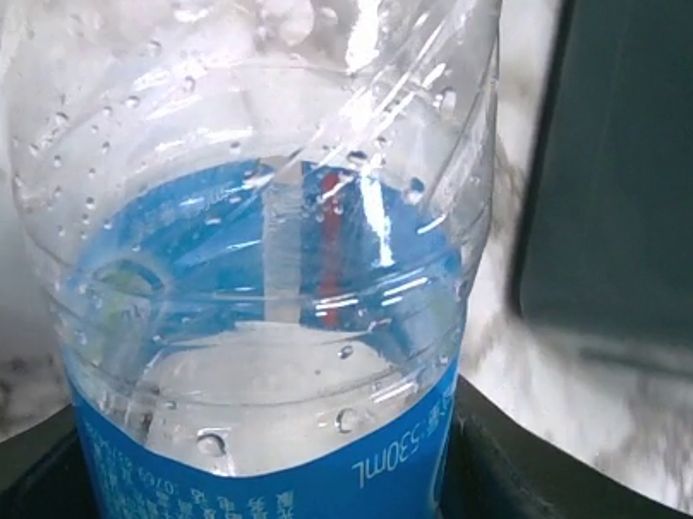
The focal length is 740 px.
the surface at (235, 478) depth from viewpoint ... 84 mm.
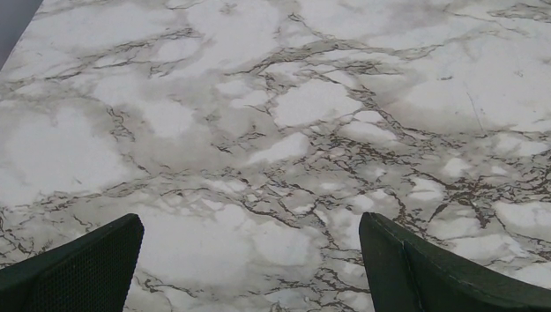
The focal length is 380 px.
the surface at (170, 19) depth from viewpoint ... 335 mm.
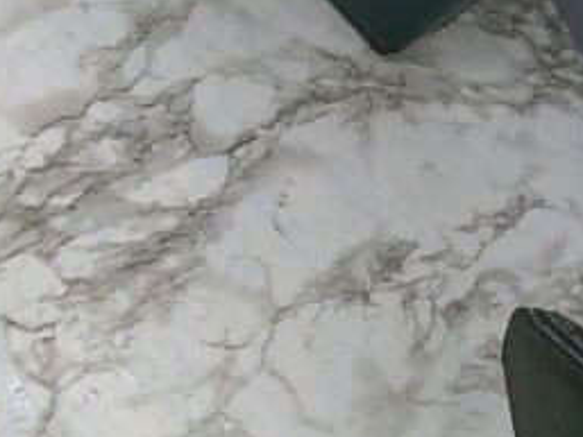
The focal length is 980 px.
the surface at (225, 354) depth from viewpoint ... 545 mm.
